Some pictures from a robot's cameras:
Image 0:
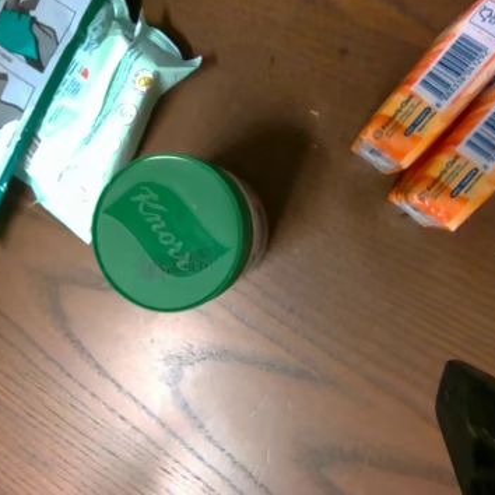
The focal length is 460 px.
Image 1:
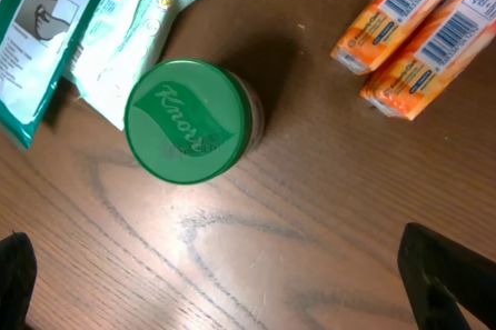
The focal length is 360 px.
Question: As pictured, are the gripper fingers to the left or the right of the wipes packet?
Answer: right

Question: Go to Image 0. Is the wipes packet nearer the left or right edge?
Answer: left

